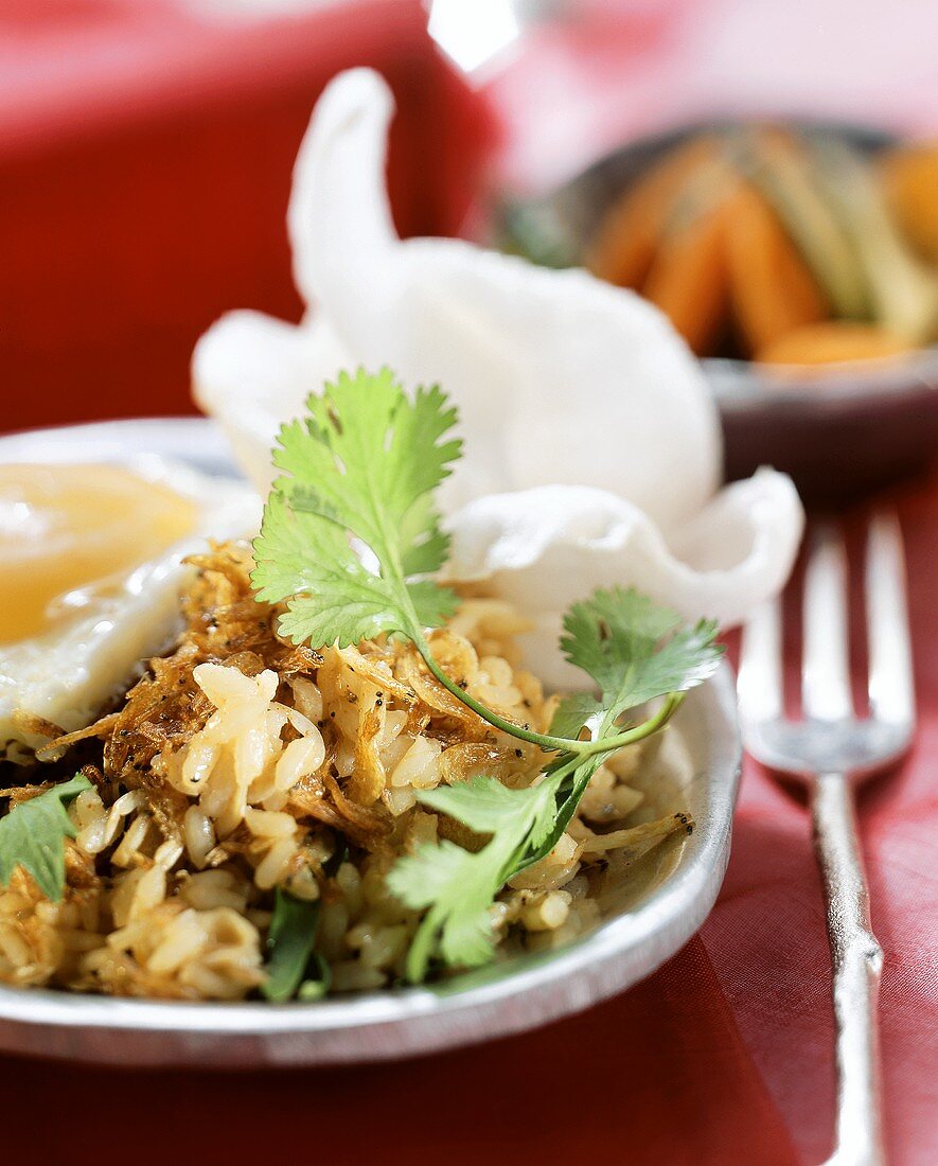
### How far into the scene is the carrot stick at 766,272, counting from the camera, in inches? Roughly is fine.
21 inches

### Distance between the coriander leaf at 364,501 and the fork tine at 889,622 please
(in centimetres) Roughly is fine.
13 centimetres

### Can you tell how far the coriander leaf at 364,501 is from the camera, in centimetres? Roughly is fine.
29 centimetres

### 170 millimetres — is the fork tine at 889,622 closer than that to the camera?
No

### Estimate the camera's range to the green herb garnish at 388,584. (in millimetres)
287 millimetres

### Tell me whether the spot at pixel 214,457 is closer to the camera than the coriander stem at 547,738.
No

